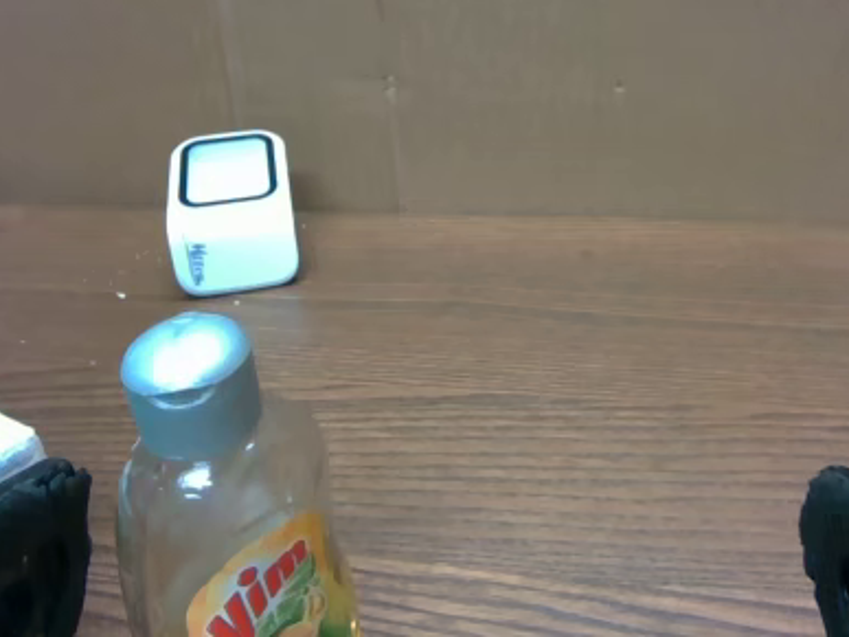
Q: Would a 200 mm advance of the TCP along its approach vector fall short of the white barcode scanner @ <233, 240>?
A: Yes.
Q: Could you work out how far sideways the hand has to go to line up with the bottle in mm?
A: left by 58
Q: how far away is the bottle from the camera in this shot
Answer in mm. Number only.
A: 178
